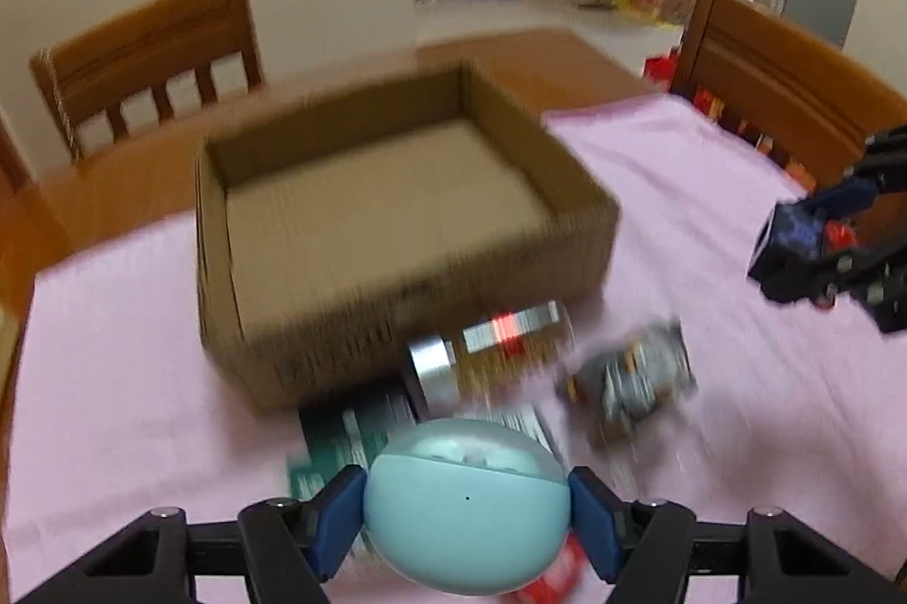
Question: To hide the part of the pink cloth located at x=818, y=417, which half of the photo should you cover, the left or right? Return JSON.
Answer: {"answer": "right"}

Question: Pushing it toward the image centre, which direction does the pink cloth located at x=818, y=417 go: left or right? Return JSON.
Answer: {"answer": "left"}

